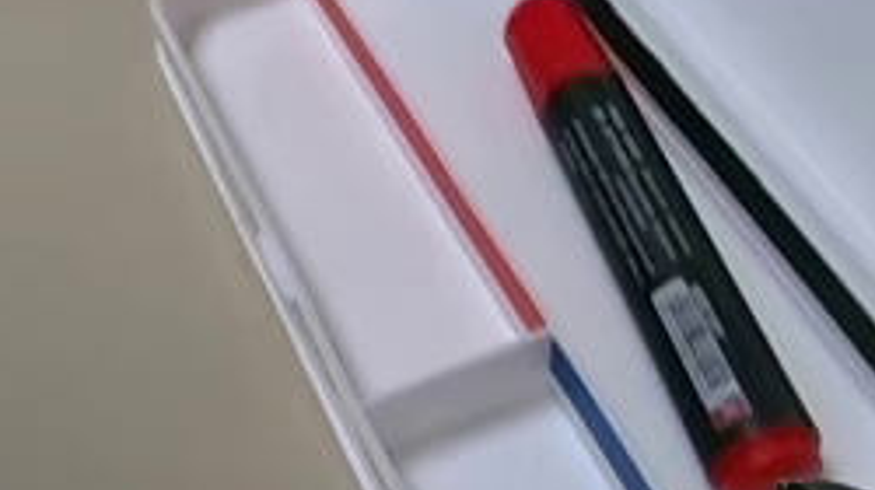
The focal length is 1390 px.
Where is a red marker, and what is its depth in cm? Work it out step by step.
Pixel: (649, 246)
Edges: (618, 275), (701, 230)
Apparent size = √((701 - 618)² + (275 - 230)²) = 94 px
True size ≈ 1.6 cm
Distance from the camera = focal length × true size / apparent size = 1390 × 1.6 / 94 = 23.7 cm
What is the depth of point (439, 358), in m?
0.249
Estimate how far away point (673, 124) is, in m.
0.265
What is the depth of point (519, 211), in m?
0.265
